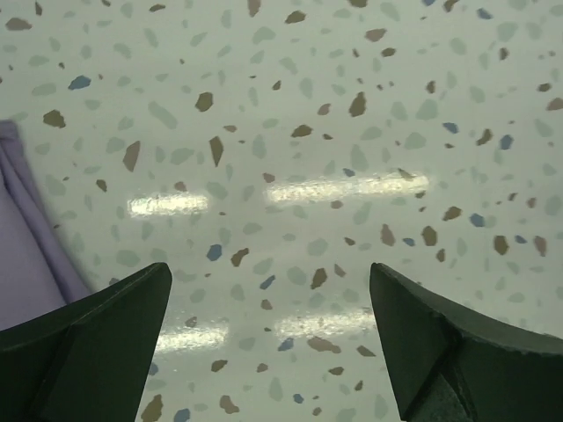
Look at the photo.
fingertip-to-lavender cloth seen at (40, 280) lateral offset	Left 19.0 centimetres
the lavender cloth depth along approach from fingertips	6.2 centimetres
